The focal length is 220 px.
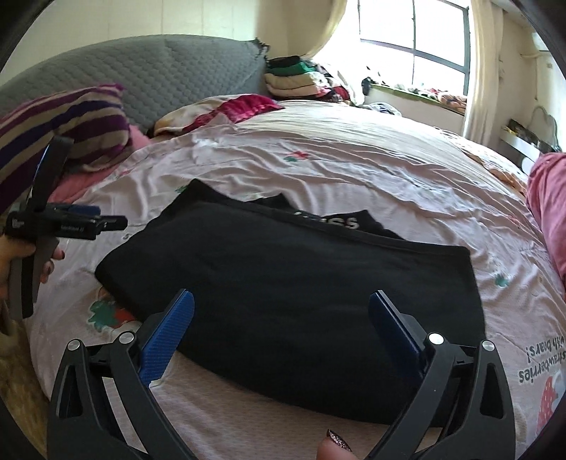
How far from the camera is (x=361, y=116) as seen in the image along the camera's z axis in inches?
41.69

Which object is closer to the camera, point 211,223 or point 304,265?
point 304,265

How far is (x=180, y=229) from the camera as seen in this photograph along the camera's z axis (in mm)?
253

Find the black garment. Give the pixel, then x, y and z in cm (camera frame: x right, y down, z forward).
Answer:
[301, 304], at (1.8, 6.4, 18.4)

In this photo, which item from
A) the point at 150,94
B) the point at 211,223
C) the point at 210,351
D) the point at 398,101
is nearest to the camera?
the point at 210,351

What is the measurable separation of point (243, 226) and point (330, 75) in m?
2.149

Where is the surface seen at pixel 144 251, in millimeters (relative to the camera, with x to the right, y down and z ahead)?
(-163, 23, 221)

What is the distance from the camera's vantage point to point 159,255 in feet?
0.706

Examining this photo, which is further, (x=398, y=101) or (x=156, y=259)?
(x=398, y=101)

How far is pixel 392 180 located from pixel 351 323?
359 millimetres

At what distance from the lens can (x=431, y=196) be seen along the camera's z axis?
1.202 ft

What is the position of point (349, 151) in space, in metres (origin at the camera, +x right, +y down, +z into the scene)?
(0.179, -0.211, 0.522)

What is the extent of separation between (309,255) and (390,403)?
172 mm

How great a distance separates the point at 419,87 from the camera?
6.314 ft

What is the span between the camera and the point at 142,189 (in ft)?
1.277

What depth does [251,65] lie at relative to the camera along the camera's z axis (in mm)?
1344

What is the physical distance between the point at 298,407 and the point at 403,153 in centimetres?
69.6

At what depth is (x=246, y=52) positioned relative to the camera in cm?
125.6
